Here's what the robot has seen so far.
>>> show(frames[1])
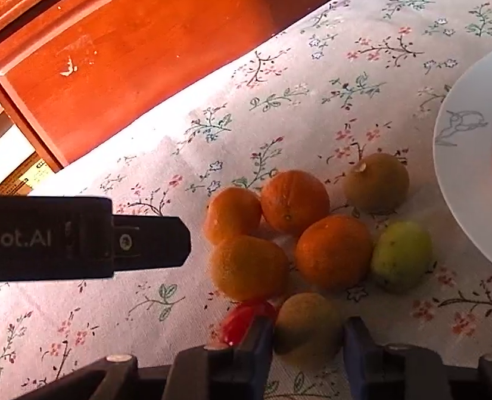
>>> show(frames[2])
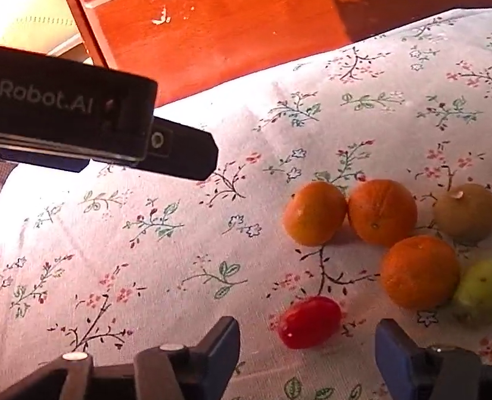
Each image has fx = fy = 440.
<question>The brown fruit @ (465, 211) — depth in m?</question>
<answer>0.180 m</answer>
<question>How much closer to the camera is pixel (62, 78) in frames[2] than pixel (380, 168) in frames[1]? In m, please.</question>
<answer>0.103 m</answer>
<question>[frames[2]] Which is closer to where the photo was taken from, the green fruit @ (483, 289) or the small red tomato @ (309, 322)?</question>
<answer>the green fruit</answer>
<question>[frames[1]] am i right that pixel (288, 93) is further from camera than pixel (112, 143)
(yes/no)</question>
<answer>no</answer>
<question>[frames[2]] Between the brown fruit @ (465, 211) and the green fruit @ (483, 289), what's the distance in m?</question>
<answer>0.043 m</answer>
